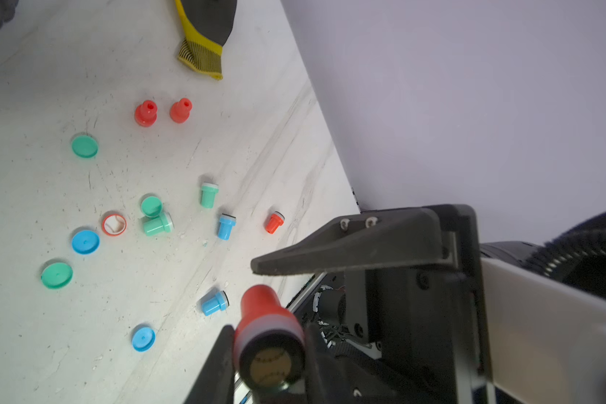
Against the red stamp, is the red cap @ (x=114, y=223) nearer to or farther from the camera? Reply closer or farther.
Answer:
farther
Which way along the image's horizontal axis does the red cap @ (x=114, y=223) need to go to meet the red stamp? Reply with left or right.
Answer:
right
vertically in the picture, does the red cap @ (x=114, y=223) go down or up to reach the red stamp?
Answer:
down
Is the width of the red stamp small enough for fingers that open to 6 centimeters?
Answer:
yes
